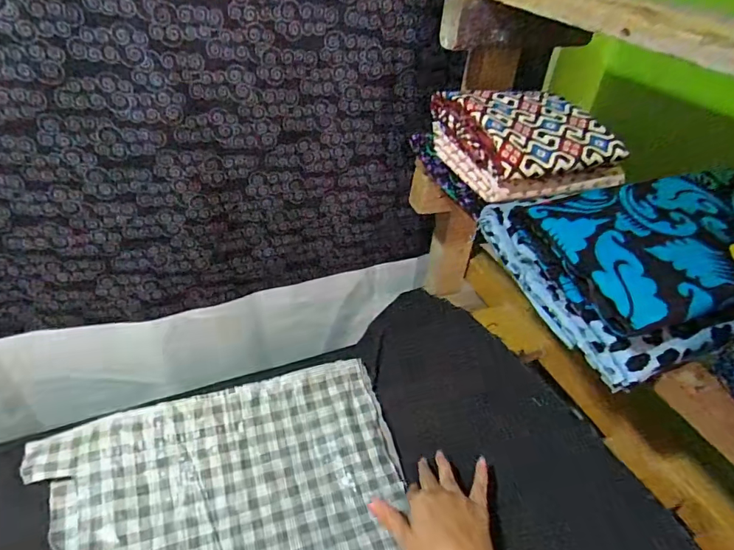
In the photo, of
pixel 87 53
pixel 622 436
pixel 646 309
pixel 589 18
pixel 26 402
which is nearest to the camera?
pixel 646 309

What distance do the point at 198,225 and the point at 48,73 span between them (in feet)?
0.770

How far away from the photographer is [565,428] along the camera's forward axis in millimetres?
559

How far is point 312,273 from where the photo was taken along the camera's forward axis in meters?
0.772

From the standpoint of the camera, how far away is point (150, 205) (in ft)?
1.912

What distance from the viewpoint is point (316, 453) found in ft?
1.700

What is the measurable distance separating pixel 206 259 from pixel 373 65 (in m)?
0.354

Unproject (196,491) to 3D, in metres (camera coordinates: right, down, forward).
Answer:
(-0.174, 0.221, 0.477)

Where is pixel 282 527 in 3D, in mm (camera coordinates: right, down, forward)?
(-83, 249, 461)

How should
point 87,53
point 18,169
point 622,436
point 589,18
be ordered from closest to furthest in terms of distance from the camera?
point 589,18, point 87,53, point 18,169, point 622,436

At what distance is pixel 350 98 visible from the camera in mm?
614

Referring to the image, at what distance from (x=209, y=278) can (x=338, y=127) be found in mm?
291

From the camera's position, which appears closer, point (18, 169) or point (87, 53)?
point (87, 53)

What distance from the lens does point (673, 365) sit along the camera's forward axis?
1.185ft

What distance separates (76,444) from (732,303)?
61.9cm

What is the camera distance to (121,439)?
0.487 metres

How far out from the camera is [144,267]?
63.1cm

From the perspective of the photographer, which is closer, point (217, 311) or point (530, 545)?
point (530, 545)

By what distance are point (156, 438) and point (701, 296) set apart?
0.520m

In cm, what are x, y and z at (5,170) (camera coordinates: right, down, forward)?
(-39.9, -11.5, 50.6)

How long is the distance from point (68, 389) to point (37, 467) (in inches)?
13.79

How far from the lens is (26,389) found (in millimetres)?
737

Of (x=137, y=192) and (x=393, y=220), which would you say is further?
(x=393, y=220)
